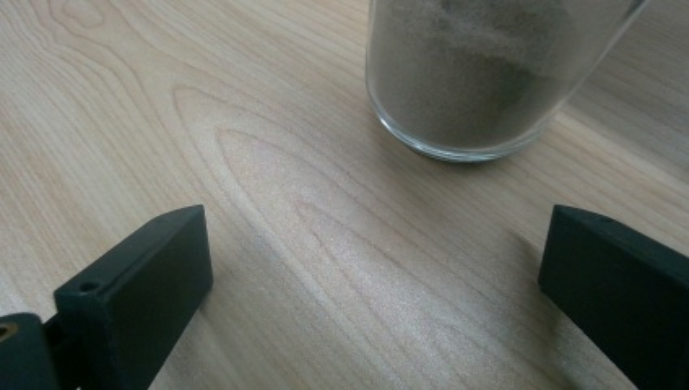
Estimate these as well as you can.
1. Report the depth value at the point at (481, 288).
Approx. 2.9 inches
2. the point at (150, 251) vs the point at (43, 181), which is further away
The point at (43, 181)
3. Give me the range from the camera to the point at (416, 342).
Approx. 2.7 inches
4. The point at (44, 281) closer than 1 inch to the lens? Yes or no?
No
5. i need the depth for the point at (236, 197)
Approx. 3.3 inches
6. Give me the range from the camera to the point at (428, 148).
Approx. 3.1 inches
